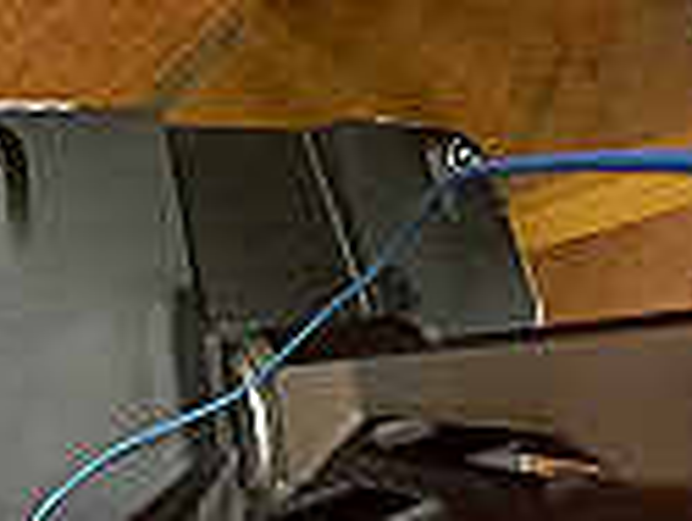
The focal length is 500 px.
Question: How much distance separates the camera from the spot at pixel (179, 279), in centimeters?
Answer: About 42.7 cm.

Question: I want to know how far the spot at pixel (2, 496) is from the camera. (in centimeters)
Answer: Around 33.1 cm.

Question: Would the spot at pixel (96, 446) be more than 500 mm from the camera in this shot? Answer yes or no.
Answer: no

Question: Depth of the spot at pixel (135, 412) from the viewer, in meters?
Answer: 0.380 m, roughly.

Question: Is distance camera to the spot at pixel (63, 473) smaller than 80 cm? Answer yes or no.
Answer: yes

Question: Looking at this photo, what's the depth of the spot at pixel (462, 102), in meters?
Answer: The spot at pixel (462, 102) sits about 1.127 m away.

